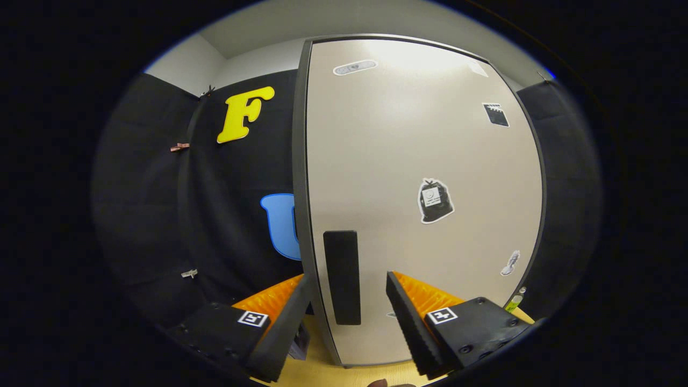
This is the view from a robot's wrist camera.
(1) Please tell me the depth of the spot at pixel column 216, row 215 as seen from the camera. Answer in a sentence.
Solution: From the look of it, the spot at pixel column 216, row 215 is 0.582 metres from the camera.
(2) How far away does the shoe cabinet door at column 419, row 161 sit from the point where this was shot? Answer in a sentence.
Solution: The camera depth at the shoe cabinet door at column 419, row 161 is 0.169 metres.
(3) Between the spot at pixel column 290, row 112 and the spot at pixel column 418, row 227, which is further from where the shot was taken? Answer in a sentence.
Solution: Ranking the spot at pixel column 418, row 227 and the spot at pixel column 290, row 112 by depth, the farther comes out as the spot at pixel column 290, row 112.
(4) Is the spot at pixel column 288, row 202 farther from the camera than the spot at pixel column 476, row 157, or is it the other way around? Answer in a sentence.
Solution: Of the spot at pixel column 288, row 202 and the spot at pixel column 476, row 157, the camera is farther from the spot at pixel column 288, row 202.
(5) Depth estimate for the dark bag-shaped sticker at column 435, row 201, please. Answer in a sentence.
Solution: Seen from the camera, the dark bag-shaped sticker at column 435, row 201 lies at a depth of 0.170 metres.
